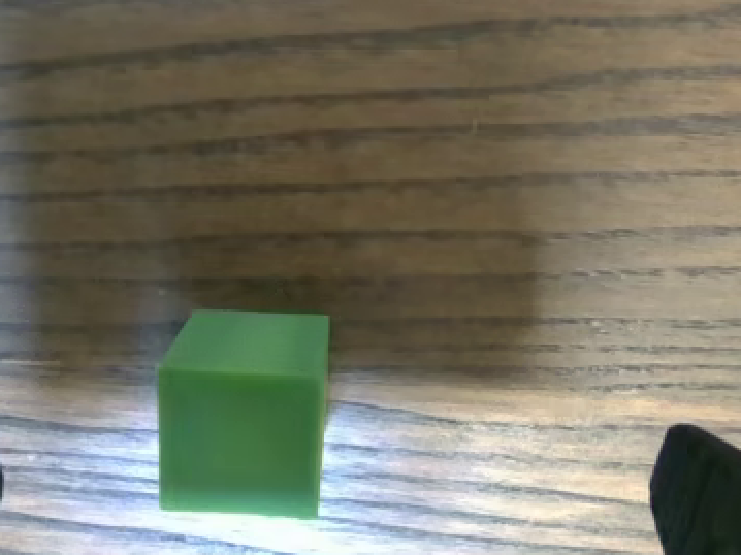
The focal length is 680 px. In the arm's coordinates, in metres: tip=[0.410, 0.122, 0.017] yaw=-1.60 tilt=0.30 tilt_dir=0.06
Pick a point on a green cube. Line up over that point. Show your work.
Green cube: at (244, 370)
Spot straight below the gripper: (324, 436)
Offset right in the image ≈ -0.012 m
Offset up in the image ≈ 0.011 m
Image right, in the arm's axes = (cos(yaw), sin(yaw)) = (cos(-1.60), sin(-1.60)) = (-0.029, -1.000)
Image up, in the arm's axes = (-sin(yaw), cos(yaw)) = (1.000, -0.029)
Move = offset right · image right + offset up · image up = -0.012 · (-0.029, -1.000) + 0.011 · (1.000, -0.029) = (0.011, 0.012) m
Target = tip + move = (0.410, 0.122) + (0.011, 0.012) = (0.421, 0.134) m
Length of the move = √(0.011² + 0.012²) = 0.016 m
Lined up already (within 0.02 m)? 0.016 < 0.02, so yes
